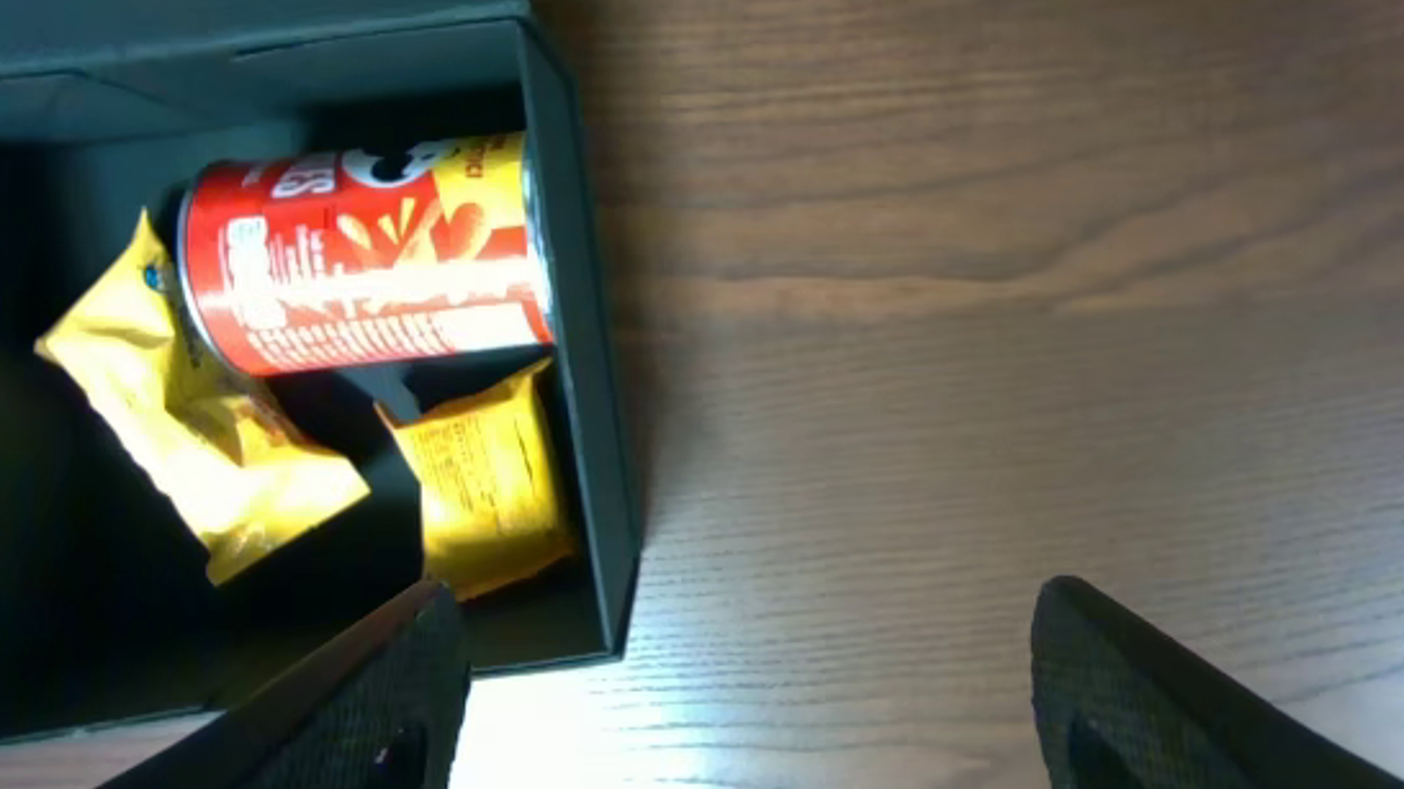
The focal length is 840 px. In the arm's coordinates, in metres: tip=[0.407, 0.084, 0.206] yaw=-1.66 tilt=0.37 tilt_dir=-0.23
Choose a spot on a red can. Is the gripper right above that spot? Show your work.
Red can: pixel (358, 253)
Where the gripper would land: (707, 396)
Offset right in the picture: about -0.098 m
Offset up in the picture: about 0.049 m
Picture right, in the arm's axes = (cos(yaw), sin(yaw)) = (cos(-1.66), sin(-1.66)) = (-0.089, -0.996)
Picture up, in the arm's axes = (-sin(yaw), cos(yaw)) = (0.996, -0.089)
Move = offset right * picture right + offset up * picture up = -0.098 * (-0.089, -0.996) + 0.049 * (0.996, -0.089) = (0.058, 0.093) m
Target = tip + move = (0.407, 0.084) + (0.058, 0.093) = (0.465, 0.177) m
Distance to move = sqrt(0.058^2 + 0.093^2) = 0.110 m
Lined up (within 0.02 m)? 0.110 >= 0.02, so no
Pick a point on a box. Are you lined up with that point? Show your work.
Box: pixel (181, 24)
Where the gripper would land: (707, 396)
Offset right in the picture: about -0.139 m
Offset up in the picture: about 0.110 m
Picture right, in the arm's axes = (cos(yaw), sin(yaw)) = (cos(-1.66), sin(-1.66)) = (-0.089, -0.996)
Picture up, in the arm's axes = (-sin(yaw), cos(yaw)) = (0.996, -0.089)
Move = offset right * picture right + offset up * picture up = -0.139 * (-0.089, -0.996) + 0.110 * (0.996, -0.089) = (0.122, 0.129) m
Target = tip + move = (0.407, 0.084) + (0.122, 0.129) = (0.529, 0.213) m
Distance to move = sqrt(0.122^2 + 0.129^2) = 0.178 m
Lined up (within 0.02 m)? 0.178 >= 0.02, so no
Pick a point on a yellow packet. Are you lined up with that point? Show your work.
Yellow packet: pixel (255, 484)
Where the gripper would land: (707, 396)
Offset right in the picture: about -0.146 m
Offset up in the picture: about -0.023 m
Picture right, in the arm's axes = (cos(yaw), sin(yaw)) = (cos(-1.66), sin(-1.66)) = (-0.089, -0.996)
Picture up, in the arm's axes = (-sin(yaw), cos(yaw)) = (0.996, -0.089)
Move = offset right * picture right + offset up * picture up = -0.146 * (-0.089, -0.996) + (-0.023) * (0.996, -0.089) = (-0.010, 0.147) m
Target = tip + move = (0.407, 0.084) + (-0.010, 0.147) = (0.397, 0.231) m
Distance to move = sqrt((-0.010)^2 + 0.147^2) = 0.147 m
Lined up (within 0.02 m)? 0.147 >= 0.02, so no
